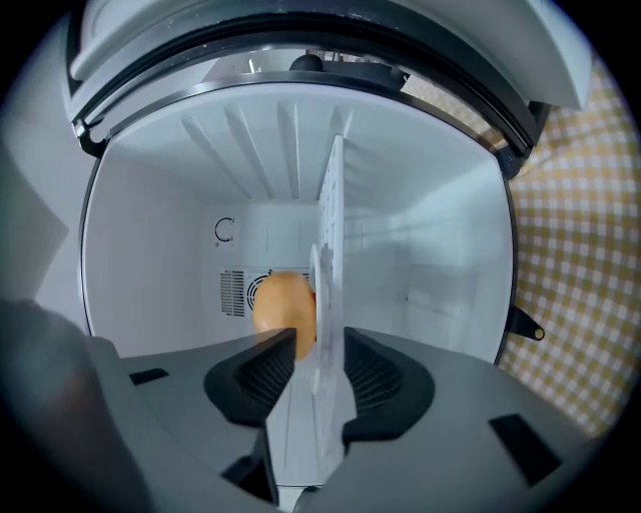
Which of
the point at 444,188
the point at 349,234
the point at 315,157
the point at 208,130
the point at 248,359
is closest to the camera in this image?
the point at 248,359

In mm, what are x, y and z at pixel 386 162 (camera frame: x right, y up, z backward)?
(72, 99, -143)

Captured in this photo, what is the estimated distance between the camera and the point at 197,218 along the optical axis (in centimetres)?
22.7

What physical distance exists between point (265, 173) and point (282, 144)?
61 millimetres

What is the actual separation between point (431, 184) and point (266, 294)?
0.24 m

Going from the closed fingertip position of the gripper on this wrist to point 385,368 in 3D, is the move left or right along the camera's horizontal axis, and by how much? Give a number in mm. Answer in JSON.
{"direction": "right", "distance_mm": 40}

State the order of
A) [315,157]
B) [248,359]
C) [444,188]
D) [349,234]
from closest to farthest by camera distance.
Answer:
1. [248,359]
2. [315,157]
3. [444,188]
4. [349,234]

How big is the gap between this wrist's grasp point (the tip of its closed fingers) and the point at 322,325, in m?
0.02

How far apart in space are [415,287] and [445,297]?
0.220 feet

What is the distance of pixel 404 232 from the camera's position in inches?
10.62

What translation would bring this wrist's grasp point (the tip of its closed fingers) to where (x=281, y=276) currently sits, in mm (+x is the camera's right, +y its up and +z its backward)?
(-28, 33, -31)

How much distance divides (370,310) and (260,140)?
1.034ft

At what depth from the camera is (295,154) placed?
0.456ft

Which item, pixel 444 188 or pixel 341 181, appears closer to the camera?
pixel 341 181

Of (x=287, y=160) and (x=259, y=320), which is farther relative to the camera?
(x=287, y=160)

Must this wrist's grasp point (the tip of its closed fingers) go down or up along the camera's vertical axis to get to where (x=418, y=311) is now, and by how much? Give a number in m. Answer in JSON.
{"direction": "down", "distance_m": 0.047}

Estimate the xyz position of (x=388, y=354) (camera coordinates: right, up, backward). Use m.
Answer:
(0.035, -0.051, -0.066)

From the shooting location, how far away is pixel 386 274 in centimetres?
28.7

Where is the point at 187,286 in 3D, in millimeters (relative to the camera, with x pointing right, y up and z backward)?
(-223, -54, -206)

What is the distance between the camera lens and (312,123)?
99 mm

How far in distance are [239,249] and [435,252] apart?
33.3cm

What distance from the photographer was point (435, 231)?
199 mm

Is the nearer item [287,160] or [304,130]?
[304,130]

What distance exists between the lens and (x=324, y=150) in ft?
0.43

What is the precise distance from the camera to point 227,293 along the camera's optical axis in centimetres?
26.0

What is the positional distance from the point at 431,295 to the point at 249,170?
1.024 ft

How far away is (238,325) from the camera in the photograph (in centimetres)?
26.0
